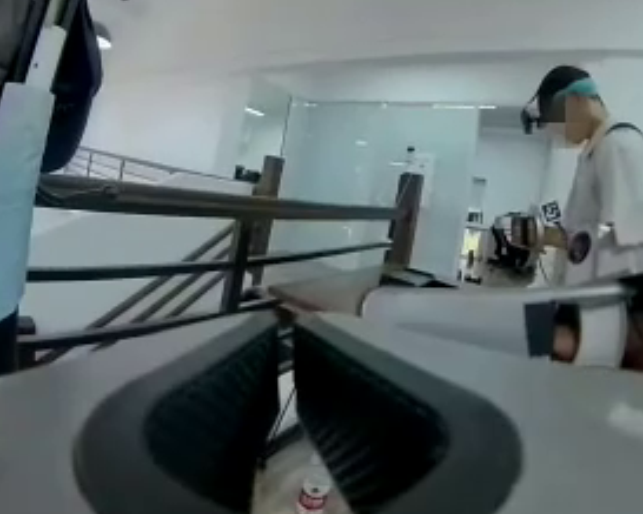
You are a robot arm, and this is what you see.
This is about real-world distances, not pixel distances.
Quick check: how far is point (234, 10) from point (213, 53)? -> around 0.56 m
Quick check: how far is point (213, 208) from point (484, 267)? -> around 6.63 m
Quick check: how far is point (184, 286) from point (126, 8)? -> around 4.22 m
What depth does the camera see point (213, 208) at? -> around 1.06 m
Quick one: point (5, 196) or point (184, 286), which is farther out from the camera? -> point (184, 286)
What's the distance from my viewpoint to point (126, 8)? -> around 3.77 m
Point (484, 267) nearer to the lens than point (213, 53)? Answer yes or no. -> no
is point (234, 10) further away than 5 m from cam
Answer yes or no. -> no
